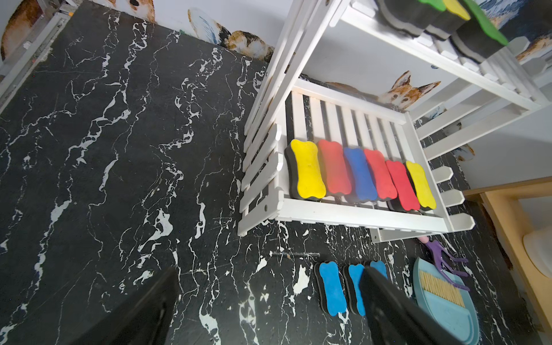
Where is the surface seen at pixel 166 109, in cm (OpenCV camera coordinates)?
(-19.4, -10.4, 36.2)

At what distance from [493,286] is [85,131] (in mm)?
923

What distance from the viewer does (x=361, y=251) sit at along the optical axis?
1.262ft

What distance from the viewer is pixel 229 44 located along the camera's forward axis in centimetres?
50.2

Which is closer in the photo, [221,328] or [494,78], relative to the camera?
[494,78]

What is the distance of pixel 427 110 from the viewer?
1.129 feet

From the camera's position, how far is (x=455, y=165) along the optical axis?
647 millimetres

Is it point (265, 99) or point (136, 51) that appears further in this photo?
point (136, 51)

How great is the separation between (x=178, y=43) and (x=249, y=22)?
170 mm

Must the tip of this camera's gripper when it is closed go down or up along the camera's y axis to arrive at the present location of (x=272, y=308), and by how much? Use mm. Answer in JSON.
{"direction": "down", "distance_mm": 146}

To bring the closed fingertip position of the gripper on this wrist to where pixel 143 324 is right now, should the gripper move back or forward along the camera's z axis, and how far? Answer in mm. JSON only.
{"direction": "back", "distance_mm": 20}

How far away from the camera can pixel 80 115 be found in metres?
0.306

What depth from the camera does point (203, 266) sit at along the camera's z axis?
0.282 m

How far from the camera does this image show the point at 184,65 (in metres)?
0.417

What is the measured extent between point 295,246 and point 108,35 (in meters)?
0.528

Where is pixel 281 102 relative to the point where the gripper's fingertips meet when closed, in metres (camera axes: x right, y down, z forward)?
(0.013, -0.120, 0.121)

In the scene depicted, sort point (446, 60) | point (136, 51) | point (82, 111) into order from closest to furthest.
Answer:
point (446, 60), point (82, 111), point (136, 51)

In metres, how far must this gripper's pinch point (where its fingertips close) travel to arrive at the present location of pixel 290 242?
0.257

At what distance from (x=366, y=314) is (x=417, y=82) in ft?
2.391

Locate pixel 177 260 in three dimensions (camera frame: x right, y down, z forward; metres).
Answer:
(-0.131, 0.122, 0.274)

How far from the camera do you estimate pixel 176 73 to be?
40.2cm

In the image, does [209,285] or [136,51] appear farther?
[136,51]

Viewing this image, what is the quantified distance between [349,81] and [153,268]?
0.651 meters

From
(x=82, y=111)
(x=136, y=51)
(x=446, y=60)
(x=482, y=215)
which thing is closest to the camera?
(x=446, y=60)

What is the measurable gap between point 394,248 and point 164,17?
71.4cm

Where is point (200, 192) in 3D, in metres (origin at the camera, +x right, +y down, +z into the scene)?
(-0.116, 0.037, 0.322)

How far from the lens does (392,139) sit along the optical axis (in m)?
0.344
